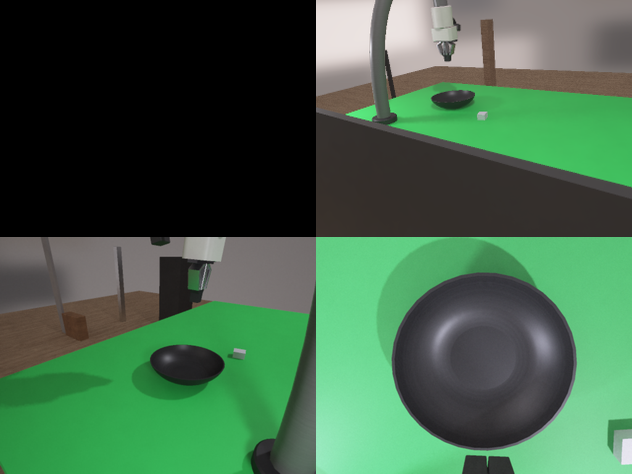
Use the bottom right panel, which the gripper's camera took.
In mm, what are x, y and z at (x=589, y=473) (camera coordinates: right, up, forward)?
(147, -150, 332)

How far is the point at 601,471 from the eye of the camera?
0.331 m

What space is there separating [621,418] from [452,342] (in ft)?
0.727

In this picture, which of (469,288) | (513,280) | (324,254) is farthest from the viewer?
(324,254)

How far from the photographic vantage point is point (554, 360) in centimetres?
27.5

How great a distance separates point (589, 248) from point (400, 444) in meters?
0.314

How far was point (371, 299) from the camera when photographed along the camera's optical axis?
28.8 cm

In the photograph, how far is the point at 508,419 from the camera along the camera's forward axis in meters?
0.295

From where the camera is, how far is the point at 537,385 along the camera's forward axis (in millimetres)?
290

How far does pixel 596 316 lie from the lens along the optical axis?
0.286 meters

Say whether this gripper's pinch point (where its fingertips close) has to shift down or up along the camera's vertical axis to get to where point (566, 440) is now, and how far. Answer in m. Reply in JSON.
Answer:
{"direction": "down", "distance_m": 0.051}

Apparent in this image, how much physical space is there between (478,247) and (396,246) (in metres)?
0.086

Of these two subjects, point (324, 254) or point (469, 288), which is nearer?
point (469, 288)

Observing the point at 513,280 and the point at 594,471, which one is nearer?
the point at 513,280

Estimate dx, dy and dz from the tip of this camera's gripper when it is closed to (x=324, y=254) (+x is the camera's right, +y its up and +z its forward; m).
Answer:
(-0.165, 0.162, 0.157)

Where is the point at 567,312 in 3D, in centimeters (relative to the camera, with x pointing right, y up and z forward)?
(10.2, 4.7, 28.6)

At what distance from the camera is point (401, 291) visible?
0.935 feet

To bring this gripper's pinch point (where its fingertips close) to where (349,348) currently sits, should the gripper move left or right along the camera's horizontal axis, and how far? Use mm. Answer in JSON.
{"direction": "left", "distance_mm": 149}

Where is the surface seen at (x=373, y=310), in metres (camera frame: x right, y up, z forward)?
(-0.112, 0.050, 0.291)

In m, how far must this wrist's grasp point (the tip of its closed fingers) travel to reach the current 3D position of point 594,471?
0.273

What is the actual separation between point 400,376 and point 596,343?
21.7 cm

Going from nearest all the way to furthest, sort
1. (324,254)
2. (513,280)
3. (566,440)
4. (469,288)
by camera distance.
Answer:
(513,280) → (469,288) → (324,254) → (566,440)

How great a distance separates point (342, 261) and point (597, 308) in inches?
11.01

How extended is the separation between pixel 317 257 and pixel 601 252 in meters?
0.299

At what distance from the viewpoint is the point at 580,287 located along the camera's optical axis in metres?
0.279

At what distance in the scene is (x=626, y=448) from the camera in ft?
0.987

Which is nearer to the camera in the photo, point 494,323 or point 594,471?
point 494,323
